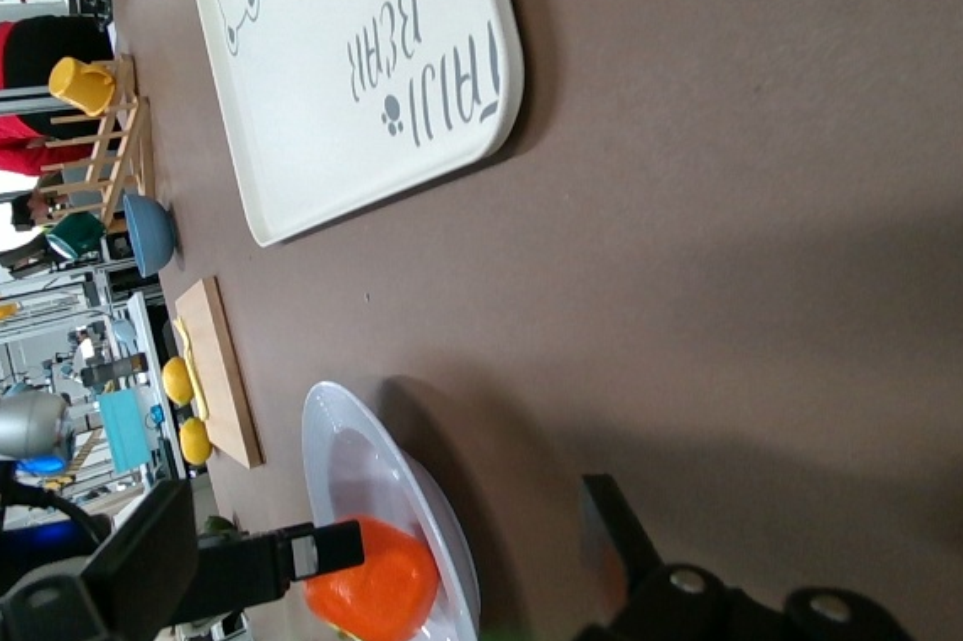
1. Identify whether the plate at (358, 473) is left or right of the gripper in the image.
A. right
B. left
B
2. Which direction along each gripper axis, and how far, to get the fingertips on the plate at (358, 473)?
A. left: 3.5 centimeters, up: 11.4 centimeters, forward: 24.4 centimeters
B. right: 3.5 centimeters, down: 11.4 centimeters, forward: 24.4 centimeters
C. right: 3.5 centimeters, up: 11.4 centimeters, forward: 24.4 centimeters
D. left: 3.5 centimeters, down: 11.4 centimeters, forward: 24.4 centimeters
D
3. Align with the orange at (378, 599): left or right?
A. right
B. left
B
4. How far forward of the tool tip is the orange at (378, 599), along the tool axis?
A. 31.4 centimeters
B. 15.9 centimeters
B
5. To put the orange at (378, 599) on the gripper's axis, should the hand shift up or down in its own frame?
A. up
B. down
B
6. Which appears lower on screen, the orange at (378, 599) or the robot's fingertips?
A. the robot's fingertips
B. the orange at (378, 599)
B
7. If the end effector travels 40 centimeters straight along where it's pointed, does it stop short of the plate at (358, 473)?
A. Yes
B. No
B
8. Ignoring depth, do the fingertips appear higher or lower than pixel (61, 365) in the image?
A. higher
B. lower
B
